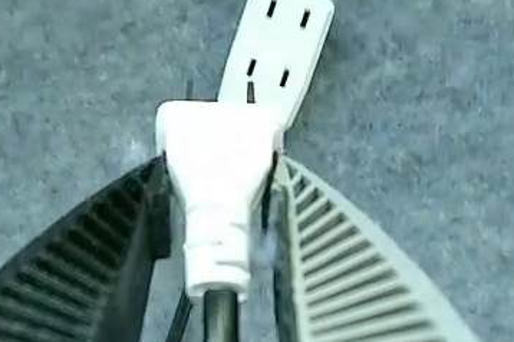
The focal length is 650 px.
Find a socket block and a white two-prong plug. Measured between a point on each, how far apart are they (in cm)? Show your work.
Socket block: pixel (283, 29), depth ≈ 22.2 cm
White two-prong plug: pixel (216, 223), depth ≈ 12.0 cm
Offset across the image ≈ 5.1 cm
Depth offset = 22.2 - 12.0 = 10.2 cm
Total distance = sqrt(offset across the image^2 + depth offset^2) = sqrt(5.1^2 + 10.2^2) = 11.4 cm
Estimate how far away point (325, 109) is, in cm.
23.9
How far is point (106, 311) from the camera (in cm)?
9.2
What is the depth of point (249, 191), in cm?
12.3
